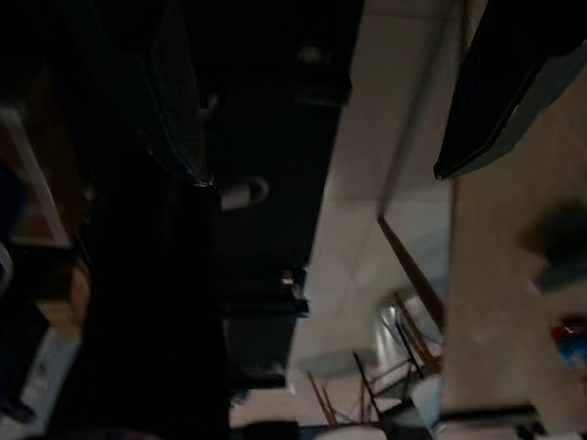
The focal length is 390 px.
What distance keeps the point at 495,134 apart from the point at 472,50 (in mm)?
23

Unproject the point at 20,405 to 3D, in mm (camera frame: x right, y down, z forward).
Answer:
(-725, 493, 998)

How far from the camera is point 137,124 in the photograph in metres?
0.08

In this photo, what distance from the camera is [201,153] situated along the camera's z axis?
3.99 inches

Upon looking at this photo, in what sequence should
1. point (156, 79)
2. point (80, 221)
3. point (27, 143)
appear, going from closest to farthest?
point (156, 79), point (27, 143), point (80, 221)

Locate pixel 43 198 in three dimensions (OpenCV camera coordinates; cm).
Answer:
(-55.9, -4.9, 84.6)

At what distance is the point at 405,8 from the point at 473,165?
38.10 inches

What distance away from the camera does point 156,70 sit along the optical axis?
6.5 cm

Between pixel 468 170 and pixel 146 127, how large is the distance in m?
0.08

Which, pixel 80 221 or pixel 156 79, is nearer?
pixel 156 79

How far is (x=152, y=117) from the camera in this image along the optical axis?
7.3 centimetres

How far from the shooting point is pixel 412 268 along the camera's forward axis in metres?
1.17

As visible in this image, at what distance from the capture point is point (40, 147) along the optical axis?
0.80m

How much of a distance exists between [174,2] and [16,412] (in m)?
1.23

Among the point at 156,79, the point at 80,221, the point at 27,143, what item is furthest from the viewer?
the point at 80,221

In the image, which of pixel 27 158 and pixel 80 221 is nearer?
pixel 27 158

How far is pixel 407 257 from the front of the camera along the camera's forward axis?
4.026ft

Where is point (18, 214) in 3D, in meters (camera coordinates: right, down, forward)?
(-0.603, -0.012, 0.830)

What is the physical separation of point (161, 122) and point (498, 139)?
69mm

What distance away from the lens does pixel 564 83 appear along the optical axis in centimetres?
7.0

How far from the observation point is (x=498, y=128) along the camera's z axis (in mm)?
78

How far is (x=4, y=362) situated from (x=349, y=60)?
3.744 ft

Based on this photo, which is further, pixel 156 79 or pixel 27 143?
pixel 27 143
